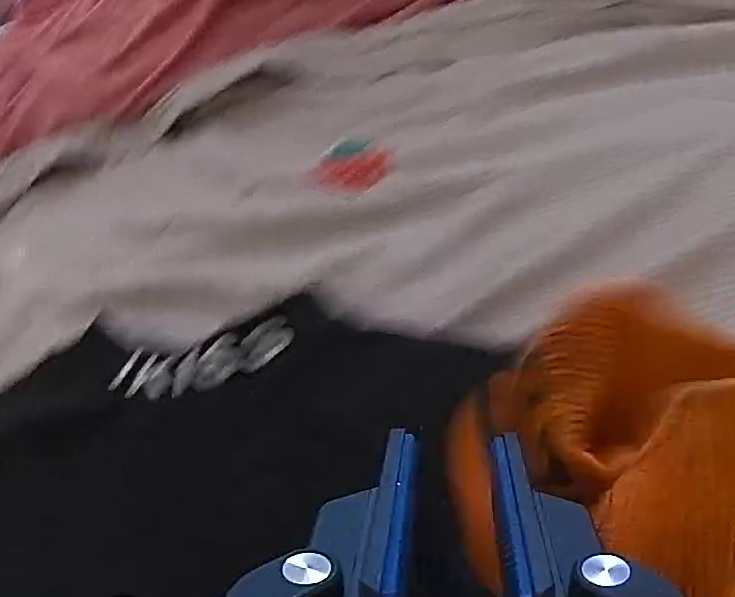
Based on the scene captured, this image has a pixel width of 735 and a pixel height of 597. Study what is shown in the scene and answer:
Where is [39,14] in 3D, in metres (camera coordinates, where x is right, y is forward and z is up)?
(-0.472, 0.703, 0.389)

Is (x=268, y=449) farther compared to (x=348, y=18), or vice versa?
(x=348, y=18)

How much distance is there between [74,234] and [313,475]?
32.8cm

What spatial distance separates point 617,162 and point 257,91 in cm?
30.3

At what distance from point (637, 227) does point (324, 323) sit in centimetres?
15.0

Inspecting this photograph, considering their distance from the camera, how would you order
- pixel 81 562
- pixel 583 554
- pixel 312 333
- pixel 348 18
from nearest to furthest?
pixel 583 554
pixel 81 562
pixel 312 333
pixel 348 18

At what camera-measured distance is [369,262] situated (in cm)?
30.7

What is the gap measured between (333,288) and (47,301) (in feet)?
0.74

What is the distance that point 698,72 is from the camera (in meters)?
0.33

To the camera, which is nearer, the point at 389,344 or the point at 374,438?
the point at 374,438

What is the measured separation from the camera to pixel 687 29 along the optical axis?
343 millimetres

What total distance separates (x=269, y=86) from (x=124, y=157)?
0.15 metres

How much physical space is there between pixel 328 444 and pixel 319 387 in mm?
30

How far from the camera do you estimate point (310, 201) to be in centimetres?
34.9

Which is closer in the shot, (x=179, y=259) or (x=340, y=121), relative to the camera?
(x=179, y=259)

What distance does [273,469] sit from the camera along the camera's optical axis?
22.7 centimetres

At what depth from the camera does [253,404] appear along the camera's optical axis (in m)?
0.26

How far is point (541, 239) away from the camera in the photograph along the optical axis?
27.7cm

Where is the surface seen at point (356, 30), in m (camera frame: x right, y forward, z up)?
(-0.014, 0.491, 0.229)

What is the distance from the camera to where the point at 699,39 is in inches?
13.28

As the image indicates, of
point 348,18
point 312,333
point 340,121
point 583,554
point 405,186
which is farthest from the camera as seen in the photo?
point 348,18

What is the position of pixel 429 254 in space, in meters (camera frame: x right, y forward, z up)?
(0.030, 0.297, 0.021)

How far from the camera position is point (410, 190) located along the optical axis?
32.8 cm
